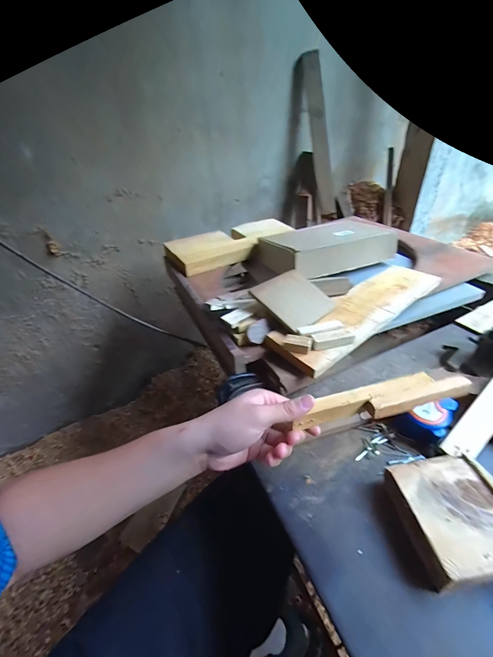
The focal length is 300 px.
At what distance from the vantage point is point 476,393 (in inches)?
15.05

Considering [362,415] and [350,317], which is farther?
[350,317]

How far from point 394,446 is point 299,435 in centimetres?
15.2

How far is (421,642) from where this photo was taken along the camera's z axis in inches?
9.53

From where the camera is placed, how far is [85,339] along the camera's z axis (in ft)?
3.523

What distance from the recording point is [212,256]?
81.2 cm

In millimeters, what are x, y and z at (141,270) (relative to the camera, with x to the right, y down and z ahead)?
(-367, -201, 1037)

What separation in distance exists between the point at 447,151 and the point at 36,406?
68.75 inches

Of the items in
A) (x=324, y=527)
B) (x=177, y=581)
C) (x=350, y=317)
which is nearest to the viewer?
(x=324, y=527)

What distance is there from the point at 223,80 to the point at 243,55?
0.266 ft

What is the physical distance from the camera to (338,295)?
59.3 cm

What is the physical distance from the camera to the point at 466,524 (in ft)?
0.899

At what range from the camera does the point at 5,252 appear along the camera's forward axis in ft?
2.295

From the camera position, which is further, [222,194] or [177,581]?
[222,194]

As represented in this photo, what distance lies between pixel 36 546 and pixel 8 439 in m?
1.090

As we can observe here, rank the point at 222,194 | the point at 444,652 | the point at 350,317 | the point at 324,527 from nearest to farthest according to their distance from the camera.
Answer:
the point at 444,652 < the point at 324,527 < the point at 350,317 < the point at 222,194

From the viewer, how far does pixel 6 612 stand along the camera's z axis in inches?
30.06

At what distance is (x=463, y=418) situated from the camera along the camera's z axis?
367 millimetres

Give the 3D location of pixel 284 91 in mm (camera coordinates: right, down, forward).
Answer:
(117, -731, 918)

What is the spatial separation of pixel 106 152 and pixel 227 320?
56.7cm

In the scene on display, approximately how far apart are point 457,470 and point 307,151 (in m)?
1.049

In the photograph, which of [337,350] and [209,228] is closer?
[337,350]

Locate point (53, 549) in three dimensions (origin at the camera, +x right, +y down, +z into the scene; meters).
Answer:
(-0.194, 0.223, 0.300)
